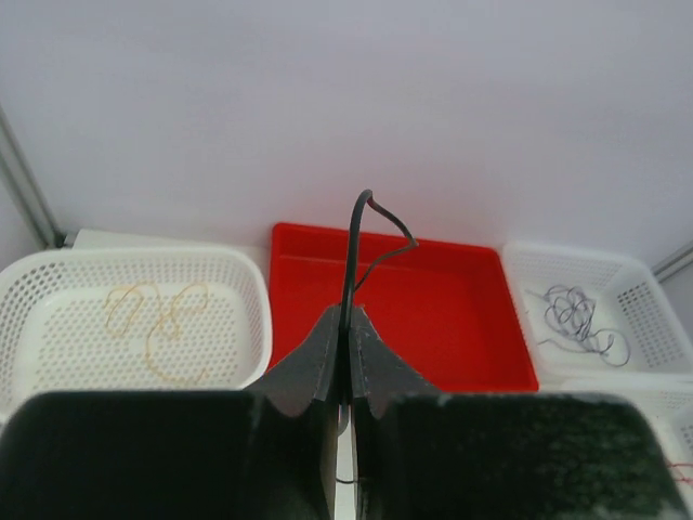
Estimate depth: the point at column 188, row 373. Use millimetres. About 625 mm.
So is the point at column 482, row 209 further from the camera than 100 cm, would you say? Nope.
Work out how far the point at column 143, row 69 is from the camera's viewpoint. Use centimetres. About 50.7 cm.
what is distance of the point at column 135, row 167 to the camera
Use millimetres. About 626 mm.
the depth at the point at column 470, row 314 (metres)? About 0.815 m.
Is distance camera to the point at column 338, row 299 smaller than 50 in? Yep.
